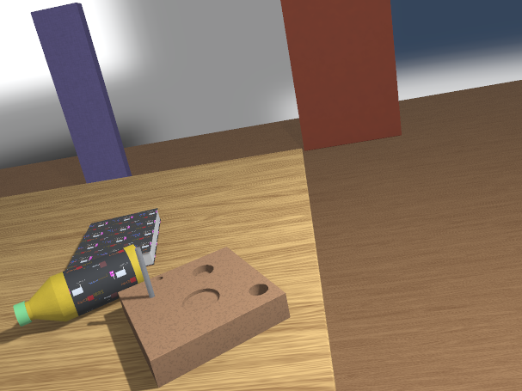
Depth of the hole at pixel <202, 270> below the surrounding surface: 10 mm
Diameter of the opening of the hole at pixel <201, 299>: 47 mm
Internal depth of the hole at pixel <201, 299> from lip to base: 5 mm
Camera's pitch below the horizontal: 20 deg
